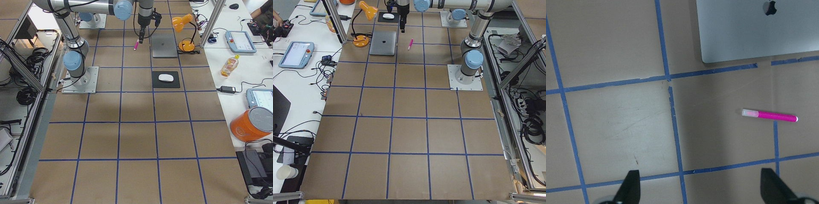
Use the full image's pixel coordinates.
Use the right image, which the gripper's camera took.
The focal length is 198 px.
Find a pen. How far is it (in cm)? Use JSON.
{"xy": [769, 115], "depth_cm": 46.2}
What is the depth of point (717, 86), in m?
0.455
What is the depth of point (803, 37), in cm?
43.8
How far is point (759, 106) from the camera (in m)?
0.468
